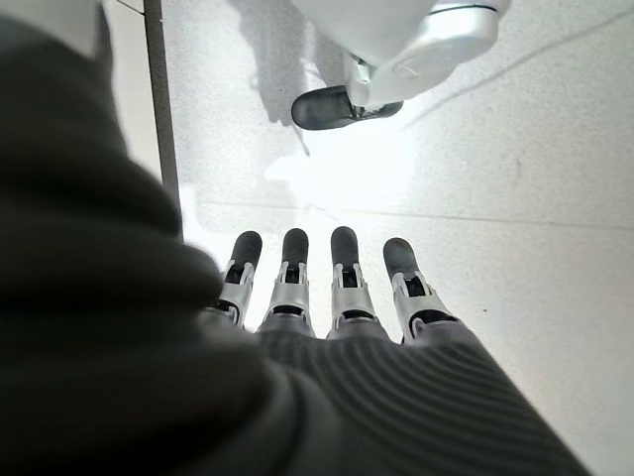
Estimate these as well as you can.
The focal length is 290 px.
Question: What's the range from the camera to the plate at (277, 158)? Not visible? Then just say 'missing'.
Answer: missing

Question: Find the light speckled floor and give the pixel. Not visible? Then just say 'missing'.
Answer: (515, 178)

